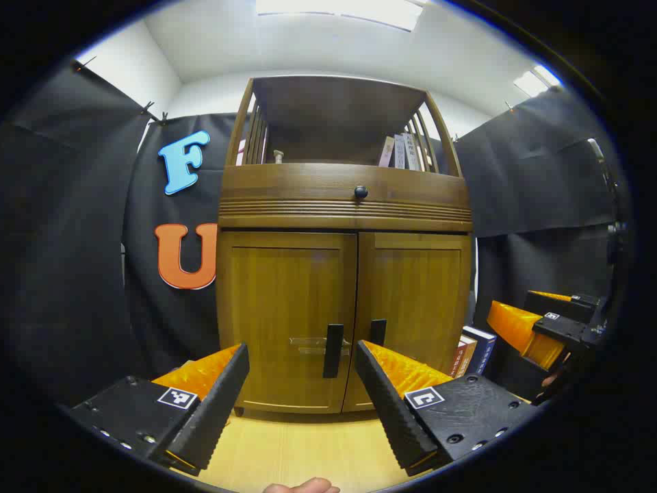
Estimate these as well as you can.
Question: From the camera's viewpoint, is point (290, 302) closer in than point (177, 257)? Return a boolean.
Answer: True

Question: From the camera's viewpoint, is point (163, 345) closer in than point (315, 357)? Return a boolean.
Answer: False

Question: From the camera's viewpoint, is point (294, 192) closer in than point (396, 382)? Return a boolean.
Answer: False

